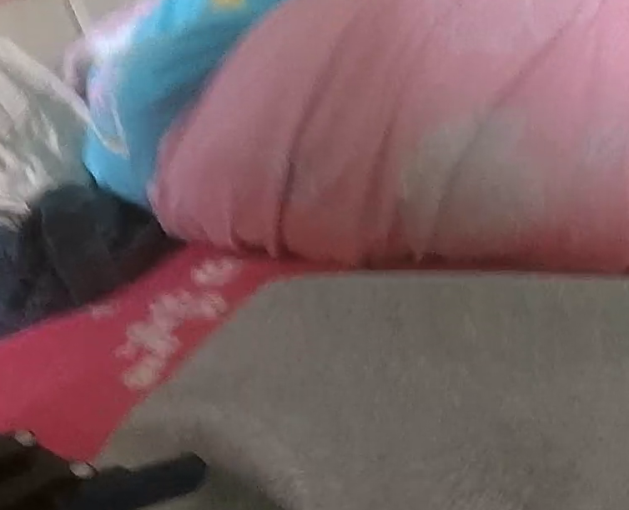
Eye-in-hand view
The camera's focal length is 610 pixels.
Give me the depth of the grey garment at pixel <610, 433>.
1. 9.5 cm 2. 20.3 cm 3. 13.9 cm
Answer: 2. 20.3 cm
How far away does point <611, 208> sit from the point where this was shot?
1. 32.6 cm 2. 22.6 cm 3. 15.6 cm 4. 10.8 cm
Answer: 1. 32.6 cm
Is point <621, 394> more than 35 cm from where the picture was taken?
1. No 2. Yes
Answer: 1. No
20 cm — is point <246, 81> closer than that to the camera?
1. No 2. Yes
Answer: 1. No
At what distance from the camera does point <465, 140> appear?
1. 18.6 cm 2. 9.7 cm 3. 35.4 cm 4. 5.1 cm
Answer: 3. 35.4 cm
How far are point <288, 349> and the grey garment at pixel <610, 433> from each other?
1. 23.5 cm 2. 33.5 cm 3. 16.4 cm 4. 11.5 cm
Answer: 3. 16.4 cm
